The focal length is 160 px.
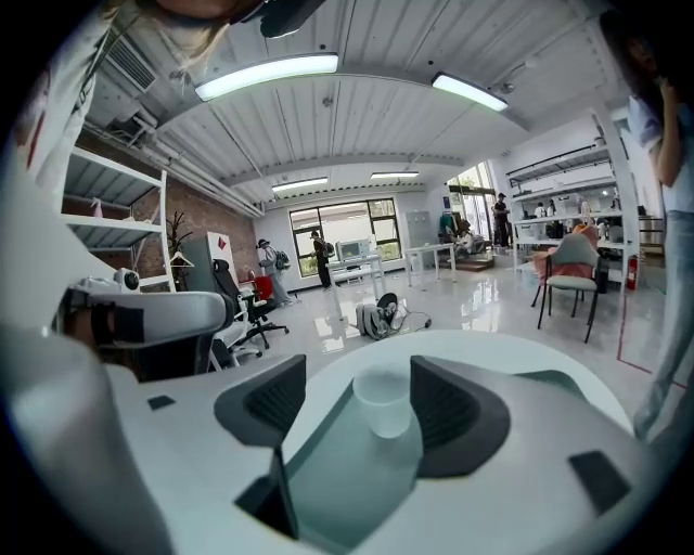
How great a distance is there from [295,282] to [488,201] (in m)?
7.11

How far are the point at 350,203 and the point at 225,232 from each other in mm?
3448

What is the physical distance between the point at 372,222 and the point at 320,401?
16.358ft

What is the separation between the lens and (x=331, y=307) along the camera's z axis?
112.90 inches

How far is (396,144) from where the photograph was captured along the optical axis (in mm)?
2670

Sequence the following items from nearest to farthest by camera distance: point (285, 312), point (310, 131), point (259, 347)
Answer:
point (259, 347)
point (310, 131)
point (285, 312)

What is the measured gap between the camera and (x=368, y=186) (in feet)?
15.30

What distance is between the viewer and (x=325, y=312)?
103.97 inches

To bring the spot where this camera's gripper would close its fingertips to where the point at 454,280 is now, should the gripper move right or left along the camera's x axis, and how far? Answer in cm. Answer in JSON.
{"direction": "right", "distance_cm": 202.7}

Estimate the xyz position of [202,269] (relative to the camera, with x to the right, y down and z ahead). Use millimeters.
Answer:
(-1930, -79, 1669)

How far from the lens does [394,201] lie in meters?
4.74

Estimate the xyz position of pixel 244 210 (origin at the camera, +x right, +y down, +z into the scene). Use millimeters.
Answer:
(-2812, -1691, 3655)

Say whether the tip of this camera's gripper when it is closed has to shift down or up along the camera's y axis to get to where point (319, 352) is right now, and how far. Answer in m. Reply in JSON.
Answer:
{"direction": "down", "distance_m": 0.705}

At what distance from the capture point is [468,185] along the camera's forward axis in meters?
4.51

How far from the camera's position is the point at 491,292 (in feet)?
6.55

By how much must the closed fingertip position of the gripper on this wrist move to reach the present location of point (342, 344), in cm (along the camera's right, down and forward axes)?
(-9.7, 65.4, 149.6)

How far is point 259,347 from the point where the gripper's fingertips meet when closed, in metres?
2.10

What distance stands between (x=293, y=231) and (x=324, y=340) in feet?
12.52

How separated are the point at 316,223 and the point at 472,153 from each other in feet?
15.14

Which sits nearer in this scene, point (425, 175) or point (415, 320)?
point (415, 320)

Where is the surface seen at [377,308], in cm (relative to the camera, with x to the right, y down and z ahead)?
(24.5, 31.5, 153.1)

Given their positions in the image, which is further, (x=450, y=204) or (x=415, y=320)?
(x=450, y=204)

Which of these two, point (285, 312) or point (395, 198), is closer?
point (285, 312)

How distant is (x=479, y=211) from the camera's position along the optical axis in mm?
4625

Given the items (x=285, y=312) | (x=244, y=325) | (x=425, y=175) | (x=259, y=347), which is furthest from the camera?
(x=425, y=175)

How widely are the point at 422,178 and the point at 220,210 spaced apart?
17.903ft

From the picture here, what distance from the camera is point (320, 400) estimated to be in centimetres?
21.0
